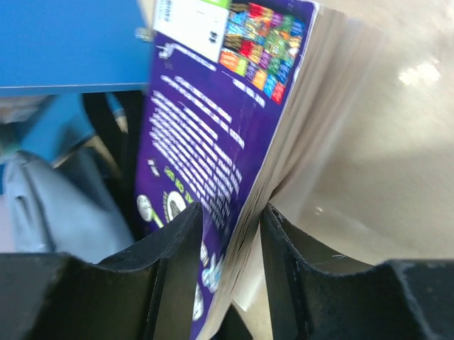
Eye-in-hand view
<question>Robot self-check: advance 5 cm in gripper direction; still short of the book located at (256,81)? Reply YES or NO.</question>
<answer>NO</answer>
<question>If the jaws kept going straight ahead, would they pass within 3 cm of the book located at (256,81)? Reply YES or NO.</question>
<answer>NO</answer>
